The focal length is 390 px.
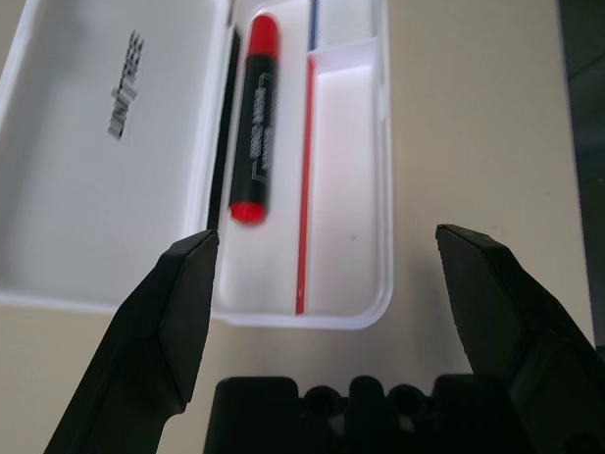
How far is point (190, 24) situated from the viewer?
0.21 meters

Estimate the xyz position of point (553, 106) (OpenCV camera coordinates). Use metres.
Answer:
(0.109, -0.052, 0.167)

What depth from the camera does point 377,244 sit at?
16.8cm

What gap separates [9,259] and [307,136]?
0.435 feet

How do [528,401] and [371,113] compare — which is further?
[371,113]

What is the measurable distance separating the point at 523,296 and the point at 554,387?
0.059 feet

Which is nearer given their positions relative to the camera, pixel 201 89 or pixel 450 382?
pixel 450 382

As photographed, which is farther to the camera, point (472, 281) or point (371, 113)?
point (371, 113)

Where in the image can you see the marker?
[254, 137]

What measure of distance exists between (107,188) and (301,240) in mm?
85

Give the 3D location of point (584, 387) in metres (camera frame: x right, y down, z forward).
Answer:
(0.048, 0.027, 0.065)

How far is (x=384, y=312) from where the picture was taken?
0.520 ft

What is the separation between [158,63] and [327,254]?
12.4 cm

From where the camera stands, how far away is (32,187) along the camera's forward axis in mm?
134

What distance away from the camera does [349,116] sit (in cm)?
19.1

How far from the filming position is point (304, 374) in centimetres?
16.1

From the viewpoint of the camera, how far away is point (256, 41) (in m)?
0.21

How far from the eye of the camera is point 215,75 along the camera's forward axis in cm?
21.3
